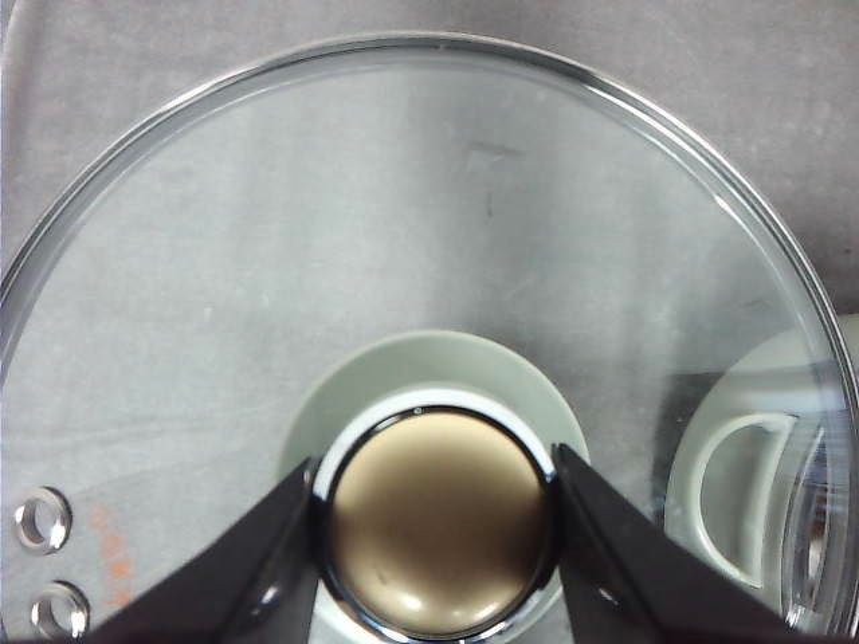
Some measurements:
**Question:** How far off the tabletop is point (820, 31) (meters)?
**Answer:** 0.000 m.

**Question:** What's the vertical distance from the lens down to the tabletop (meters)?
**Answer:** 0.386 m.

